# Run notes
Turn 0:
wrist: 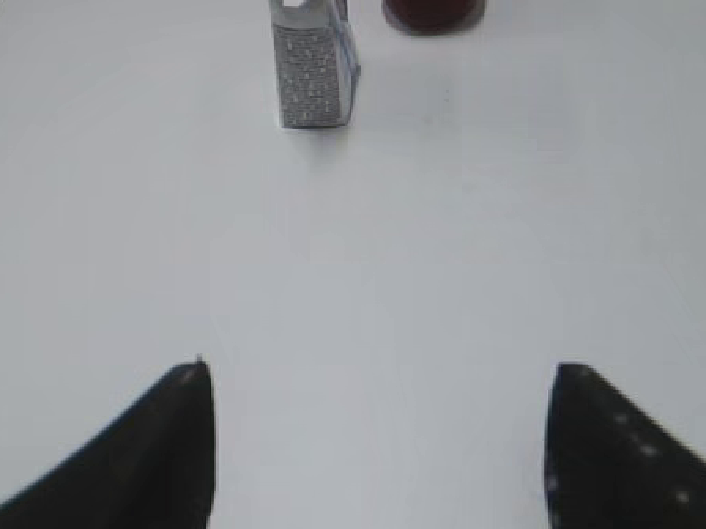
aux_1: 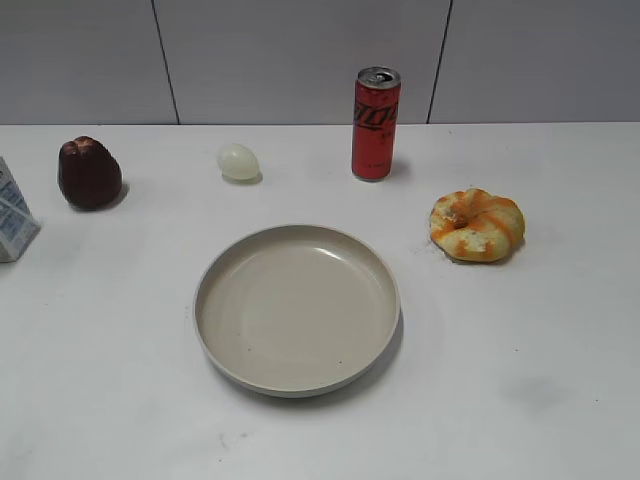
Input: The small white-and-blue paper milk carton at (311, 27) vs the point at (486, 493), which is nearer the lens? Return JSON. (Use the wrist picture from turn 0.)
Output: {"estimate": "point at (486, 493)"}
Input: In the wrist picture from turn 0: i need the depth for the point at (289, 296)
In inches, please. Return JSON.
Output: {"estimate_in": 14.7}
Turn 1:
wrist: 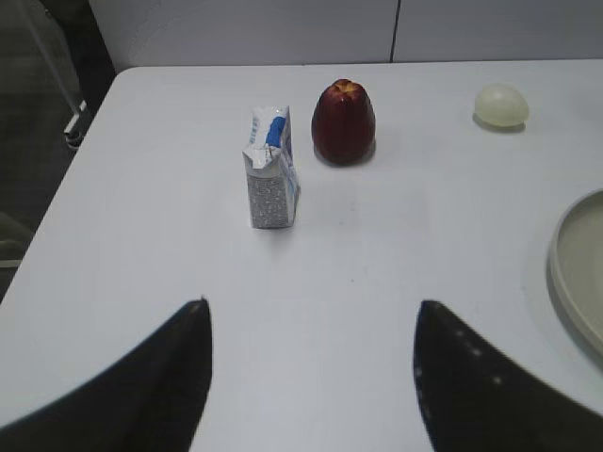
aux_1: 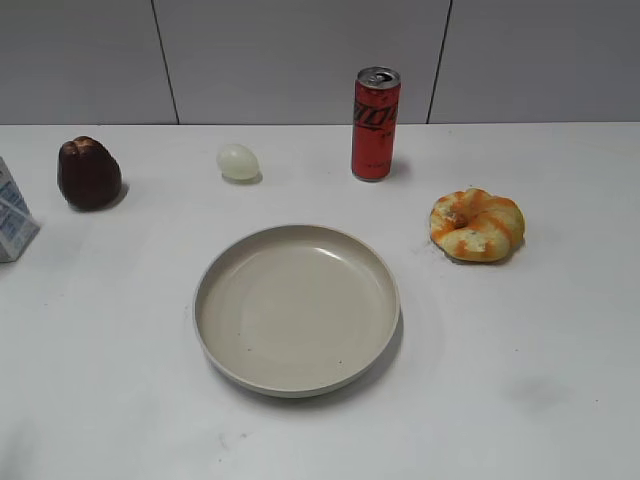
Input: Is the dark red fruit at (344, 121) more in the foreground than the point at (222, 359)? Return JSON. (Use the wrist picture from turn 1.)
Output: {"estimate": false}
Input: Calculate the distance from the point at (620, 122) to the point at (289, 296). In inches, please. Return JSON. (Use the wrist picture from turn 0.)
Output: {"estimate_in": 8.8}
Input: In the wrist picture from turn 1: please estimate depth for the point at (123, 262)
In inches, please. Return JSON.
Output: {"estimate_in": 15.5}
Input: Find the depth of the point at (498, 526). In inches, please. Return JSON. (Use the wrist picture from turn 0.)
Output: {"estimate_in": 12.1}
